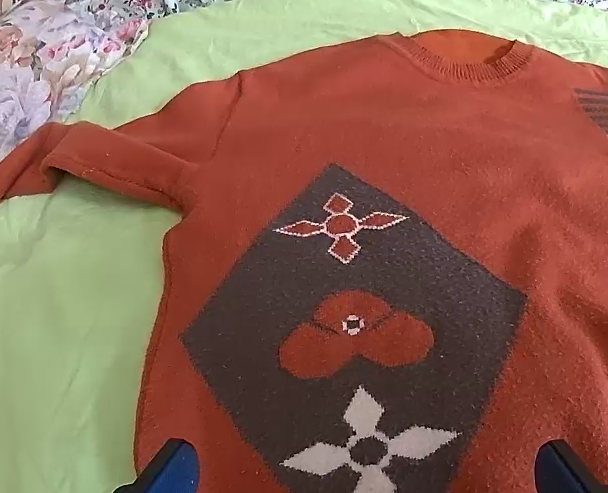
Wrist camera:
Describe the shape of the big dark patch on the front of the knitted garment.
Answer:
The dark patch is diamond-shaped.
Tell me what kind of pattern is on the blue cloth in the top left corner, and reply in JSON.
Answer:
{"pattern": "floral", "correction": "The cloth in the top left corner is not blue; it is mostly white and pink."}
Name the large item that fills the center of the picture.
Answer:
It is a rust-orange knitted sweater.
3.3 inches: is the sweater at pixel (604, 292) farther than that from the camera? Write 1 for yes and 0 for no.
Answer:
1
